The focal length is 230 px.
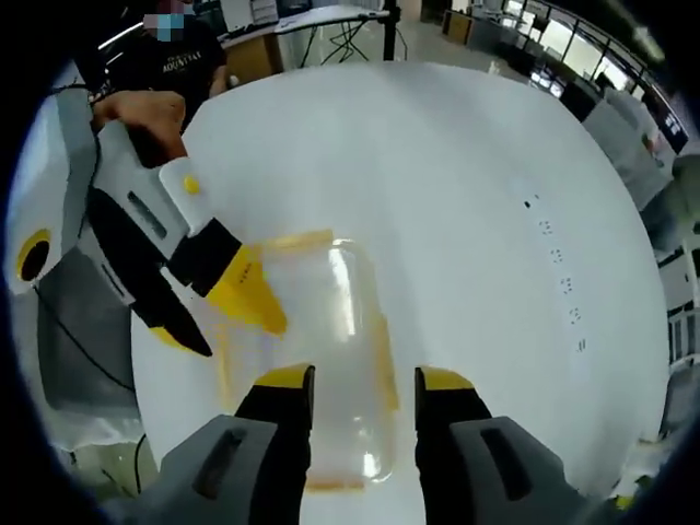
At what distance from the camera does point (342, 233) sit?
238mm

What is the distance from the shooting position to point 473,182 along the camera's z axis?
0.264 metres

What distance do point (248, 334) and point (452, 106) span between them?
481 mm

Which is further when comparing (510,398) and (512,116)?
(512,116)

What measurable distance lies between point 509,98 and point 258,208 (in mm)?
627

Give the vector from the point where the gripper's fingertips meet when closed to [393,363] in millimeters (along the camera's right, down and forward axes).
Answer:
(19, 31, 65)

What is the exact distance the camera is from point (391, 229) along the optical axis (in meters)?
0.239

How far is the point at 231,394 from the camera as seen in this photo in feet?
0.589

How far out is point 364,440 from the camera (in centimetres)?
16.7

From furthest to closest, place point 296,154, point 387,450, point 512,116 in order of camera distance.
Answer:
point 512,116, point 296,154, point 387,450

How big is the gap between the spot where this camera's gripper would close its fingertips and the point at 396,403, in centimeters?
8.7

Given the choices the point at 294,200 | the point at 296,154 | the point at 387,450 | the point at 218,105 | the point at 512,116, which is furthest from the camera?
the point at 218,105

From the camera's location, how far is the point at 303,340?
20.1 centimetres

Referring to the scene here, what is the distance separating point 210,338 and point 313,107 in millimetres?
383

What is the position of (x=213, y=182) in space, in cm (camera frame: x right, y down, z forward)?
(-21.3, -12.4, 27.5)

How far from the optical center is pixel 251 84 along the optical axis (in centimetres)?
40.0

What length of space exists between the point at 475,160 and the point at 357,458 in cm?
39.1

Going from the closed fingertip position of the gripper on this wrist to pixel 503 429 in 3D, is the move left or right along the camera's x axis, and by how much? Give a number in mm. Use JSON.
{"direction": "right", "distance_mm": 34}

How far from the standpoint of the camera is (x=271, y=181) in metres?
0.268

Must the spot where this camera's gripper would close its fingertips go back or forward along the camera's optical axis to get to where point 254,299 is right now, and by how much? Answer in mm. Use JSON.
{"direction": "back", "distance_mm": 32}

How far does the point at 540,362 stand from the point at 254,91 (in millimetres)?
707

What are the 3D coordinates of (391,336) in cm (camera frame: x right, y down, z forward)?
(2.9, 6.3, 20.1)

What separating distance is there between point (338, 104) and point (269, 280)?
320 mm

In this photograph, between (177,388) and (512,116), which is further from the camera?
(512,116)

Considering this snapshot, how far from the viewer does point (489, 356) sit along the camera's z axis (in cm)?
19.1

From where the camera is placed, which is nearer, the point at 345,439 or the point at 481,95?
the point at 345,439

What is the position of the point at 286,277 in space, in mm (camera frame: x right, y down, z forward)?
(-73, 11, 223)
